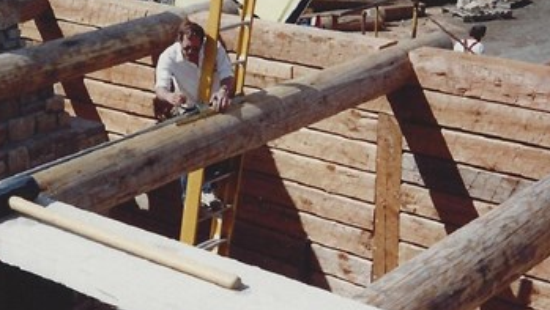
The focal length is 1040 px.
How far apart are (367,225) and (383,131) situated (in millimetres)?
782

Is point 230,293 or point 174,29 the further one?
point 174,29

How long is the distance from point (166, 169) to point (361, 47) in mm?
2733

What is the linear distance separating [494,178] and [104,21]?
376cm

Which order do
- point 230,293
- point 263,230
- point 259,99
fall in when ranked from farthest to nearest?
1. point 263,230
2. point 259,99
3. point 230,293

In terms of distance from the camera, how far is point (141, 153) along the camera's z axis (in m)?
5.52

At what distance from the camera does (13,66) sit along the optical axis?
276 inches

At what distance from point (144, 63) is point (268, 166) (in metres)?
1.49

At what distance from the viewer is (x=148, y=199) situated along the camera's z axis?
9.45 m

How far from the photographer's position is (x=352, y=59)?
26.0 ft

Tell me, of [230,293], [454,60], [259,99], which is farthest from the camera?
[454,60]

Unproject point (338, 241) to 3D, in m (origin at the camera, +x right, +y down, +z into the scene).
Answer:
(0.51, 0.70, 8.45)

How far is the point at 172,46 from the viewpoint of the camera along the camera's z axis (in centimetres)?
762

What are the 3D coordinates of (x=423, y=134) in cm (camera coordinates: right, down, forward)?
(110, -15, 787)

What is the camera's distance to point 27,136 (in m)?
8.34

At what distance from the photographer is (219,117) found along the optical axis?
6080 millimetres

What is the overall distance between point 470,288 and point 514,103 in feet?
11.1

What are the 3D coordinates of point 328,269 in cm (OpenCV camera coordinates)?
(44, 95, 860)

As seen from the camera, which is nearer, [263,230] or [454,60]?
[454,60]

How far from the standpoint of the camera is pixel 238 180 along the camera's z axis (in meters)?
7.05

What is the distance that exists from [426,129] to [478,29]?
480 cm

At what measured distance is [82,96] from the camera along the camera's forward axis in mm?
9647

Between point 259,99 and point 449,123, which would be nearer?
point 259,99
